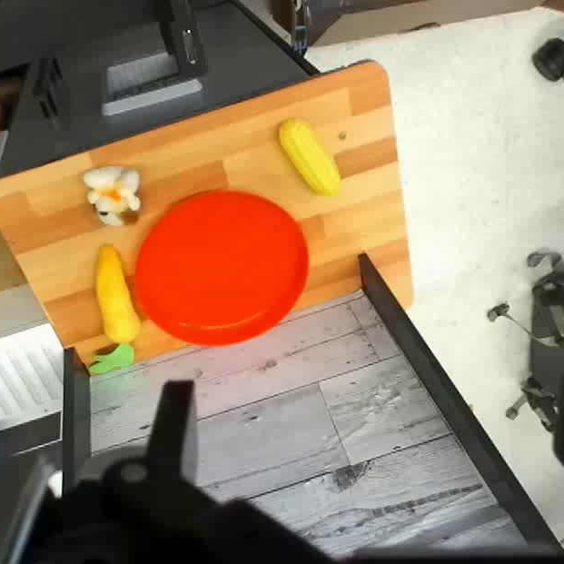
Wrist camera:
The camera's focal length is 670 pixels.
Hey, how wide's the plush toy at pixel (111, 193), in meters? 0.05 meters.
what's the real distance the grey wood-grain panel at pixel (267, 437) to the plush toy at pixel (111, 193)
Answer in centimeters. 27 centimeters.
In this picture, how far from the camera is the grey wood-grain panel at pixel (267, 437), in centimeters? 62 centimeters.
